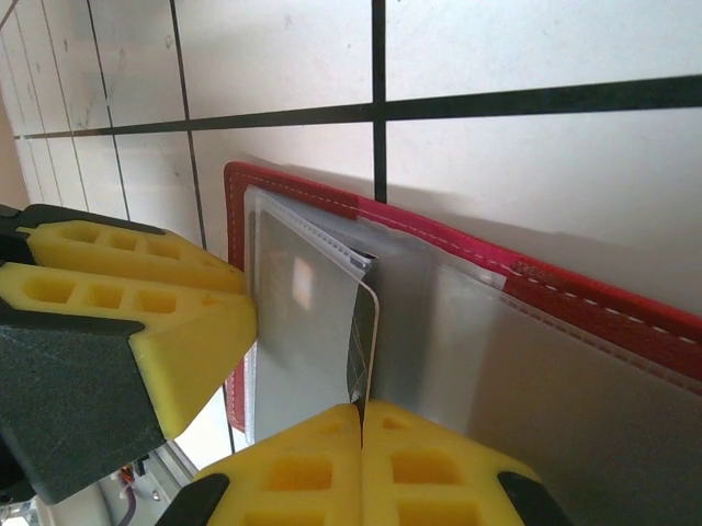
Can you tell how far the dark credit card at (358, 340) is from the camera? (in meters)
0.090 meters
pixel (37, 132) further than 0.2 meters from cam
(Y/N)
Y
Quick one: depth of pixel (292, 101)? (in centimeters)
11.5 centimeters
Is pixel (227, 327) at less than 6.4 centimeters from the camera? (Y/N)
N
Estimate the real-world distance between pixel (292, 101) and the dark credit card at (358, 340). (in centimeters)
6.7 centimeters
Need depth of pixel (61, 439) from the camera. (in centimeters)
10.2 centimeters
